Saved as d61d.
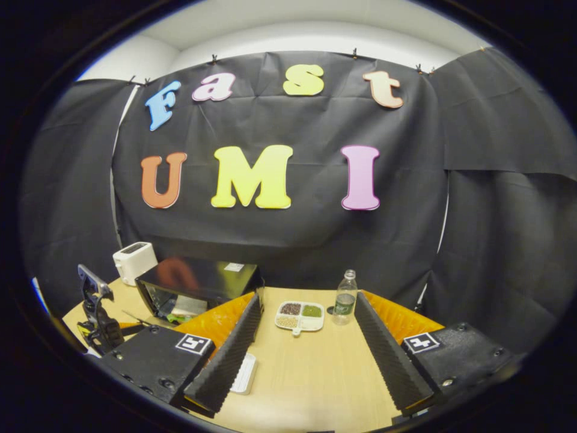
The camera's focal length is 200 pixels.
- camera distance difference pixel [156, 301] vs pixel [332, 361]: 9 cm
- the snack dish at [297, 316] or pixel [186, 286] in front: pixel [186, 286]
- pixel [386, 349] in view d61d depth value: 7 cm
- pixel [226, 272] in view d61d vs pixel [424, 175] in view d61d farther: pixel [424, 175] in view d61d
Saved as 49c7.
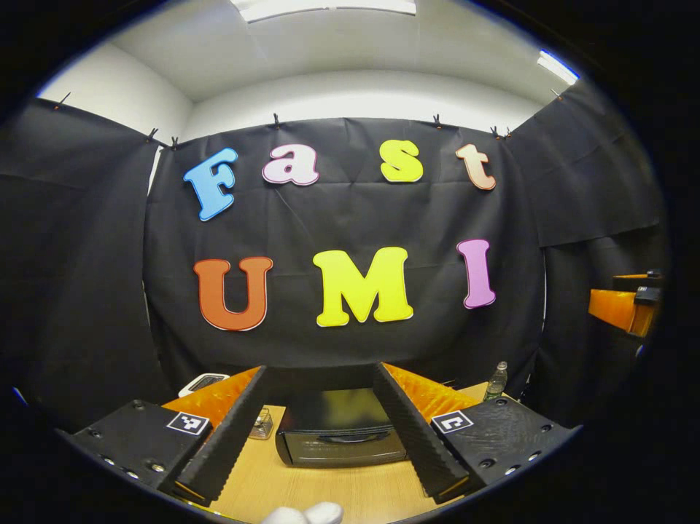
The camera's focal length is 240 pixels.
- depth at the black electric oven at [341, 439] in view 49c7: 30 cm
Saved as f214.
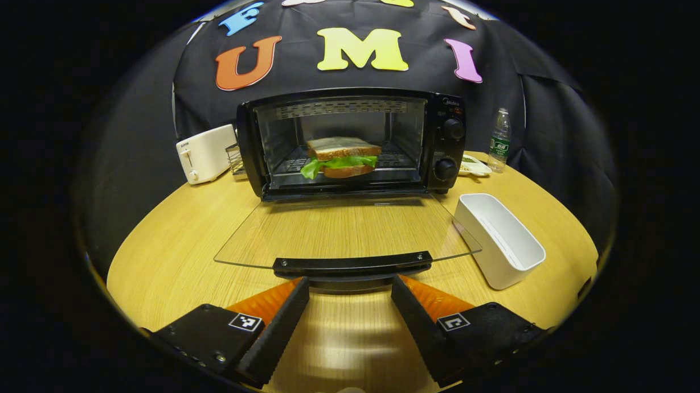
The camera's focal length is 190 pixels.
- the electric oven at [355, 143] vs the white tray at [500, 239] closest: the white tray
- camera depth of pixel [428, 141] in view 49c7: 88 cm
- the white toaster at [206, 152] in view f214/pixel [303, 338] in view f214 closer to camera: pixel [303, 338] in view f214
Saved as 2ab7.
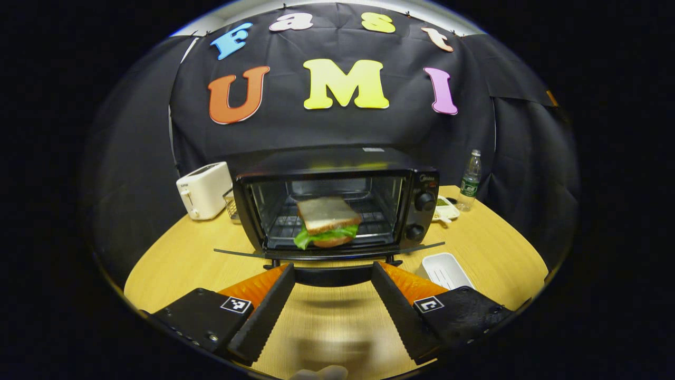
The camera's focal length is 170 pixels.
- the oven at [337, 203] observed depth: 33 cm
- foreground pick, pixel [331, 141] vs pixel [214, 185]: pixel [214, 185]
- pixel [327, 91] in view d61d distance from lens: 69 cm
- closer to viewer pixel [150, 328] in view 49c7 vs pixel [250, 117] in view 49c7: pixel [150, 328] in view 49c7
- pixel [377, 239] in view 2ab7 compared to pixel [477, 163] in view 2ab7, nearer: pixel [377, 239] in view 2ab7
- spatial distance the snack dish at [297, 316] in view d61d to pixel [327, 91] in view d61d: 106 cm
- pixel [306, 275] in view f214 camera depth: 14 cm
